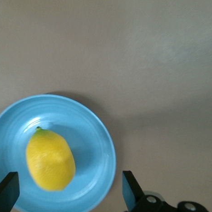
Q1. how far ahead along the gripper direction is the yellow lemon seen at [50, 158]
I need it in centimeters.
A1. The yellow lemon seen at [50, 158]: 6.0 centimeters.

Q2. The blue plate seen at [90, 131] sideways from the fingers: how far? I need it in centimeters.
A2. 2.3 centimeters to the right, approximately.

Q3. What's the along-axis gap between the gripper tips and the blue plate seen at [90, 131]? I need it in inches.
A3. The blue plate seen at [90, 131]: 4.1 inches.

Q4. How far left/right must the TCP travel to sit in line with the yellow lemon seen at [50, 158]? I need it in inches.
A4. My estimate is 1.2 inches to the left.

